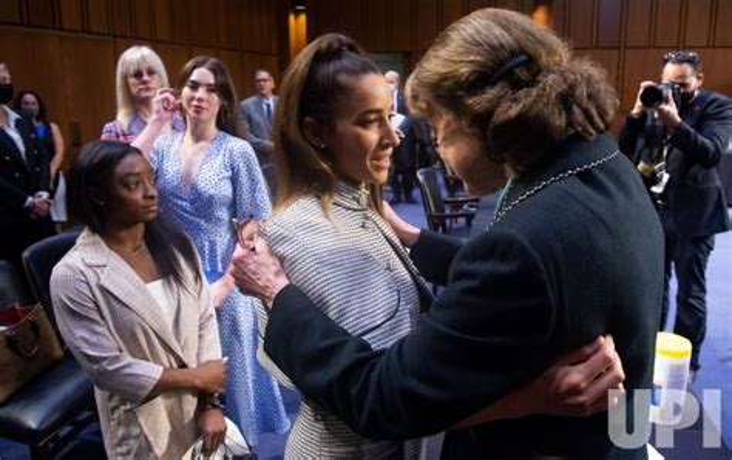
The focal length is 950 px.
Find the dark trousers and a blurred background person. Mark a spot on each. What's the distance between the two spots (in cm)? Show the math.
Dark trousers: pixel (687, 284), depth ~ 454.6 cm
Blurred background person: pixel (206, 216), depth ~ 354.3 cm
Gap in the image plane ~ 217.0 cm
Depth gap = 454.6 - 354.3 = 100.3 cm
Total distance = sqrt(gap in the image plane**2 + depth gap**2) = sqrt(217.0**2 + 100.3**2) = 239.1 cm
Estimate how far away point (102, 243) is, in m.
2.772
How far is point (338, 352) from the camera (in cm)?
188.6
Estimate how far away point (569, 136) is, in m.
1.822
